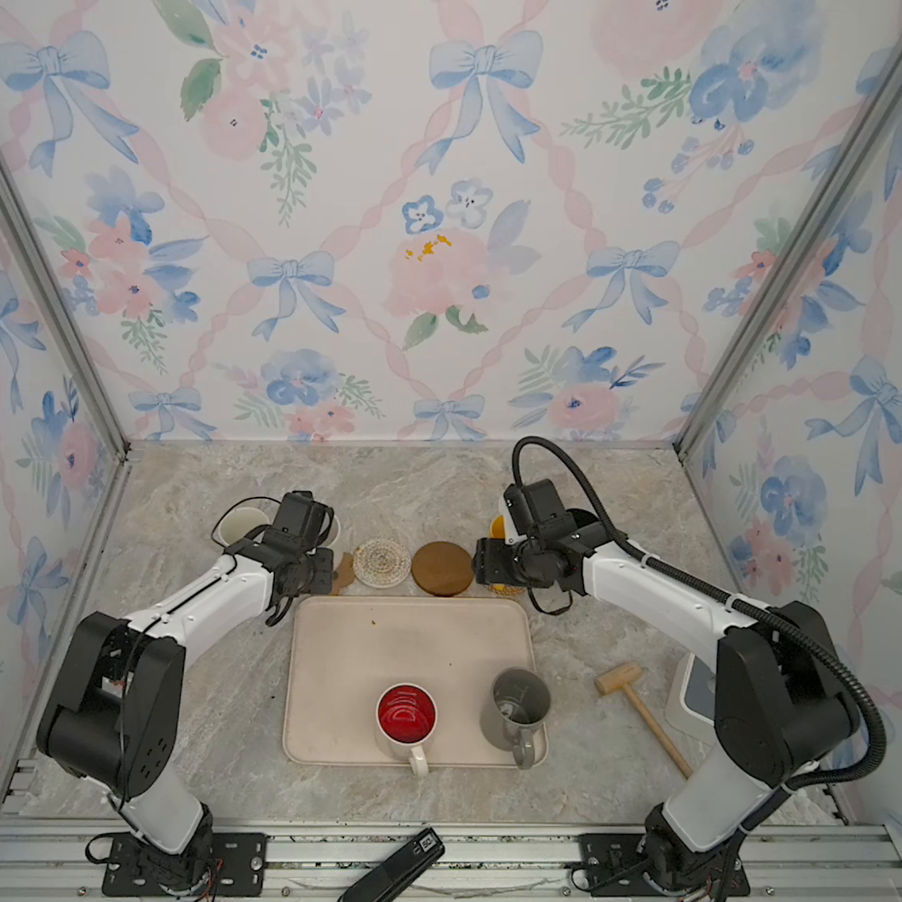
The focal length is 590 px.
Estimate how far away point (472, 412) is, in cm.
121.2
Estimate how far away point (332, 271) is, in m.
0.978
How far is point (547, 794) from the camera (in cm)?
81.1
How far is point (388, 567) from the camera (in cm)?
103.6
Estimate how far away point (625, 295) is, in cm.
101.0
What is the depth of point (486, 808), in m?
0.805
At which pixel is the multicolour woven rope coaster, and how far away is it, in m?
(380, 564), 1.037 m
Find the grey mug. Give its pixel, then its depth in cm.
(515, 701), 87.4 cm
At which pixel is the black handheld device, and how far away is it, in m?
(421, 850), 0.733 m
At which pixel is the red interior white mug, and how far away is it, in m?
(407, 712), 0.863 m
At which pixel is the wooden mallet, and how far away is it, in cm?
(622, 676), 90.1 cm
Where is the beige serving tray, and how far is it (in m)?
(456, 647), 0.959 m
